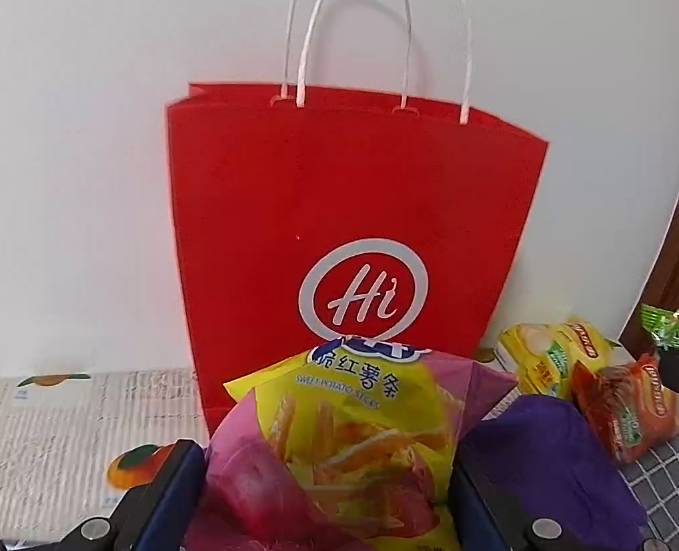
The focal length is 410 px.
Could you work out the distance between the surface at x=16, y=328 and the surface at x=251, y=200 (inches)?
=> It comes to 12.1 in.
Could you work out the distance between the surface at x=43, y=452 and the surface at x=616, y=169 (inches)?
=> It comes to 27.5 in.
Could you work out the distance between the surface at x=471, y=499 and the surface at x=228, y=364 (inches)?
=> It comes to 8.7 in.
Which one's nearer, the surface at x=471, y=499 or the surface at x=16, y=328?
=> It's the surface at x=471, y=499.
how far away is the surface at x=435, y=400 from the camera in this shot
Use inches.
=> 3.8 in or so.
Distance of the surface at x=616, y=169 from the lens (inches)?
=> It's 16.6 in away.
